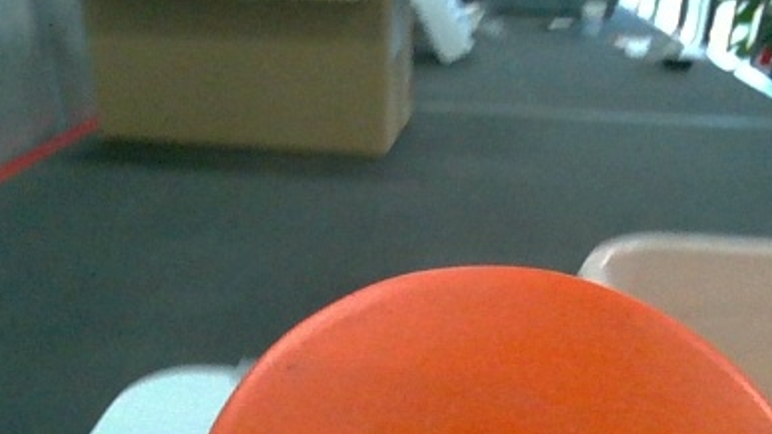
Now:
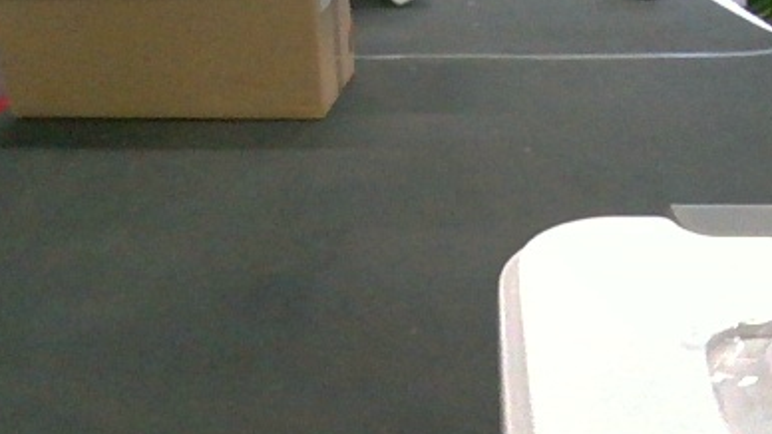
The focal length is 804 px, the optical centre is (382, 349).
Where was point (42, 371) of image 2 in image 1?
[155, 344]
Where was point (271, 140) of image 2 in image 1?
[339, 171]
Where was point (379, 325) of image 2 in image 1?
hidden
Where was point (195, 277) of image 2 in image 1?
[282, 279]
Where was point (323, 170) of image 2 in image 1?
[388, 198]
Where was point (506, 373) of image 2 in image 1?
hidden
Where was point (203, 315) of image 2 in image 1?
[292, 309]
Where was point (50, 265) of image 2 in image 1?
[151, 262]
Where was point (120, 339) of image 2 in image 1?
[220, 323]
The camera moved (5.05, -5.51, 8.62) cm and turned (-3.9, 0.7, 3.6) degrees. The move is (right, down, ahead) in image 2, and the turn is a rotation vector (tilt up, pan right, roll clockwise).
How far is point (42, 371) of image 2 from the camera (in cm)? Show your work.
Same point in image 1: (155, 344)
Lens distortion: small
Corrected for the turn = (155, 344) rotated by (3.9, -0.7, -3.6) degrees = (142, 304)
Parallax in x = 142 - 42 = 100 px
Pixels from centre = 142 - 382 = -240 px
Depth = (focal length * move right - pixels from centre * move ahead) / parallax = (804 * 5.05 - (-240) * 8.62) / 100 = (4060.2 - (-2068.8)) / 100 = 6129 / 100 = 61.3 cm
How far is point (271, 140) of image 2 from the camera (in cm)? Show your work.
Same point in image 1: (339, 171)
Lens distortion: small
Corrected for the turn = (339, 171) rotated by (3.9, -0.7, -3.6) degrees = (315, 116)
Parallax in x = 315 - 271 = 44 px
Pixels from centre = 315 - 382 = -67 px
Depth = (focal length * move right - pixels from centre * move ahead) / parallax = (804 * 5.05 - (-67) * 8.62) / 44 = (4060.2 - (-577.54)) / 44 = 4637.74 / 44 = 105.4 cm
